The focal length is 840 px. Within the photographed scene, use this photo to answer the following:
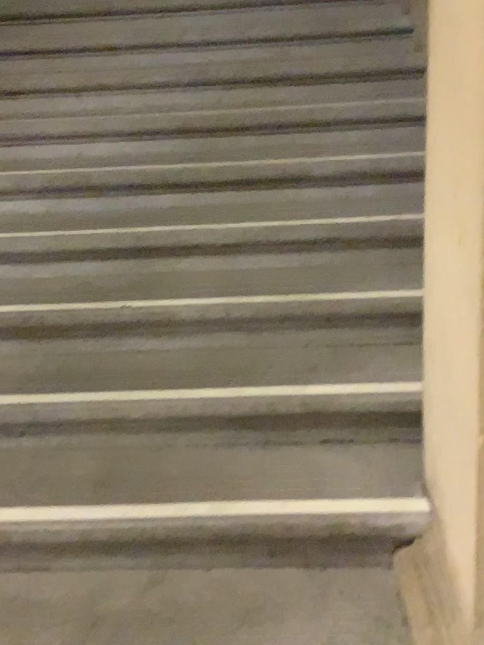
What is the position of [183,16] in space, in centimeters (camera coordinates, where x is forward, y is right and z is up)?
(397, -28, 147)

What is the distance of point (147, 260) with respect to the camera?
2745 millimetres

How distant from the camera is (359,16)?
12.9 feet

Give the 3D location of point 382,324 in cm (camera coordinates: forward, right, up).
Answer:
(251, 41, 0)

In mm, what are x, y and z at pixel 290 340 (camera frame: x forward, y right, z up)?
(2483, 143, -51)

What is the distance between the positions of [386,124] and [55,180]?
1287 millimetres

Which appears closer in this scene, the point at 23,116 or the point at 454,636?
the point at 454,636

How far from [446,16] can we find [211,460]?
1218mm

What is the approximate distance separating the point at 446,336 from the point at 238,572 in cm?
79

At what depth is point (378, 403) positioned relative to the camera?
88.0 inches

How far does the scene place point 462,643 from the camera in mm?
1628

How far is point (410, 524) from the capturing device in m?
2.04

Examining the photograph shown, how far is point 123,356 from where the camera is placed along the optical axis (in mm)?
2453

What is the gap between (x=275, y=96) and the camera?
3442mm

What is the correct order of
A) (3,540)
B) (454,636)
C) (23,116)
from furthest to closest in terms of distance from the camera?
(23,116) → (3,540) → (454,636)

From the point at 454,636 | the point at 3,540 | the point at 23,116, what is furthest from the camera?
the point at 23,116

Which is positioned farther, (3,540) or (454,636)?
(3,540)

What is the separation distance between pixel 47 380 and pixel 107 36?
209cm

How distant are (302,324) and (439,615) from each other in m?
0.98

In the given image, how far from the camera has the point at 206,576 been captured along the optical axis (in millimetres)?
2016

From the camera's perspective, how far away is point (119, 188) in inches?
118

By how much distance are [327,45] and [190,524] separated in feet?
8.18
